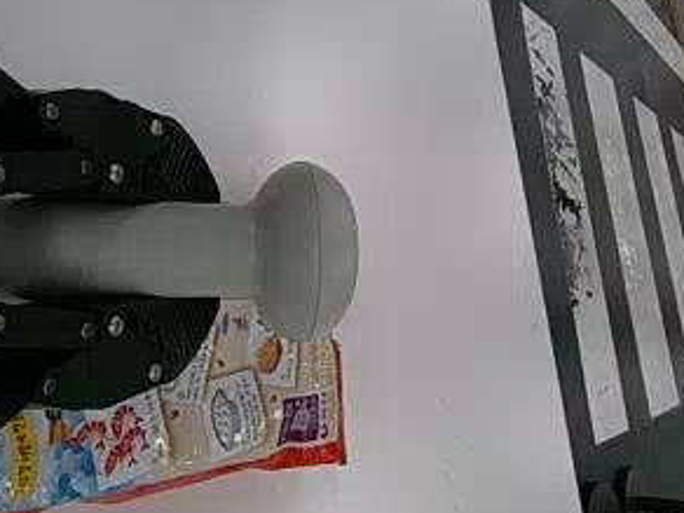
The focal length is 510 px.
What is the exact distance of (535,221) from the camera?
222.0 centimetres

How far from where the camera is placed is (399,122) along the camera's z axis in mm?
482

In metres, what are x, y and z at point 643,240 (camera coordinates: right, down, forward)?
(1.957, -0.107, 3.164)

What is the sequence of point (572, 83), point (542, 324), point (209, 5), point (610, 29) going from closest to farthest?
point (209, 5) → point (542, 324) → point (572, 83) → point (610, 29)

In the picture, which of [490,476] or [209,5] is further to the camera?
[490,476]

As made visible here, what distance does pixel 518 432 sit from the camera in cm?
50.3

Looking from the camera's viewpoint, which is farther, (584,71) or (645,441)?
(584,71)

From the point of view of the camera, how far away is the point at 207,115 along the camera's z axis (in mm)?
349

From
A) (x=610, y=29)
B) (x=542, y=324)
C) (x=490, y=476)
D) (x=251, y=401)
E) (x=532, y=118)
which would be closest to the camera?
(x=251, y=401)

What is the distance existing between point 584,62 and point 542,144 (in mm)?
1119

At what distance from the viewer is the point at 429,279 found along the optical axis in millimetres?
462

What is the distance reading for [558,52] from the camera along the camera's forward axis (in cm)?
284.7

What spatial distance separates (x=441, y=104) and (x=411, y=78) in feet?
0.16

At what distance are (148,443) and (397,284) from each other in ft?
0.81

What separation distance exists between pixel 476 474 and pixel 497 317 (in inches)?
6.12

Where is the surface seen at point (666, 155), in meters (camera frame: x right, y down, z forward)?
(2.686, -0.836, 3.996)

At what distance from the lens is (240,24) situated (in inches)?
15.04

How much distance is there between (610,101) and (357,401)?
360.3cm

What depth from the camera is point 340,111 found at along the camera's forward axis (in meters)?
0.43

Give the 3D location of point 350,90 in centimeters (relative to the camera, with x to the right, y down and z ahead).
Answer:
(0.8, -14.7, 44.6)

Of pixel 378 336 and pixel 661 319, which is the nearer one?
pixel 378 336

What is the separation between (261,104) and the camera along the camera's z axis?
0.38 metres

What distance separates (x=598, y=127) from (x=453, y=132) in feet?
9.75
